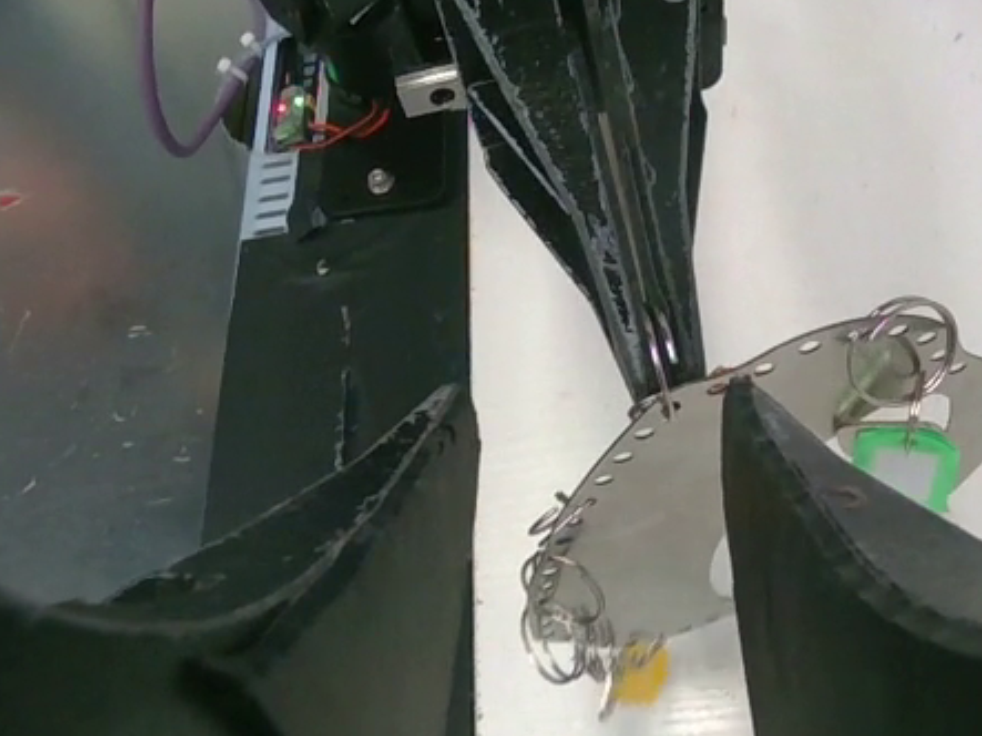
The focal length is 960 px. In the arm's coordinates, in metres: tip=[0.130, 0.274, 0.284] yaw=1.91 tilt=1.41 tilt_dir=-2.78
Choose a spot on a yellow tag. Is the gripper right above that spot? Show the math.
Yellow tag: pixel (641, 681)
Spot straight below the gripper: (692, 671)
Error right in the picture ≈ -0.021 m
Error up in the picture ≈ -0.004 m
Picture right, in the arm's axes = (cos(yaw), sin(yaw)) = (cos(1.91), sin(1.91)) = (-0.333, 0.943)
Picture up, in the arm's axes = (-sin(yaw), cos(yaw)) = (-0.943, -0.333)
Move = error right * picture right + error up * picture up = -0.021 * (-0.333, 0.943) + (-0.004) * (-0.943, -0.333) = (0.011, -0.018) m
New position = tip + move = (0.130, 0.274) + (0.011, -0.018) = (0.141, 0.256) m
Length of the move = sqrt(0.011^2 + (-0.018)^2) = 0.021 m
Lined up (within 0.02 m)? 0.021 >= 0.02, so no
